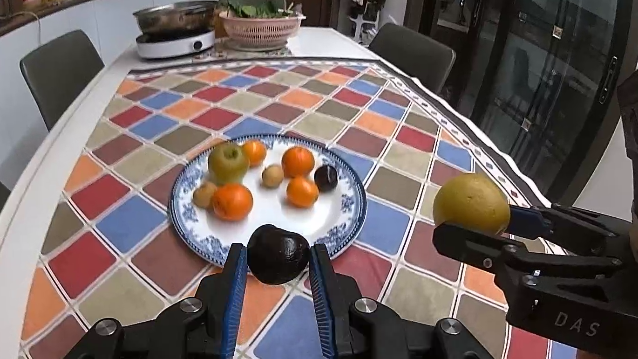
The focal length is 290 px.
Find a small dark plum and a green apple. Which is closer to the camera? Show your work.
Small dark plum: pixel (279, 254), depth ≈ 11.3 cm
Green apple: pixel (227, 163), depth ≈ 30.6 cm
Compare the depths: 11.3 < 30.6
Closer to the camera: small dark plum
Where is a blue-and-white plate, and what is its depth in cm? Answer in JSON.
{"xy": [337, 236], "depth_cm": 27.1}
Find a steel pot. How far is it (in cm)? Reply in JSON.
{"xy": [175, 26], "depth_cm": 66.5}
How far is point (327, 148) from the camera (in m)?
0.406
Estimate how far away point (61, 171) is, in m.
0.344
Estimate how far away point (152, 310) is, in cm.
21.3
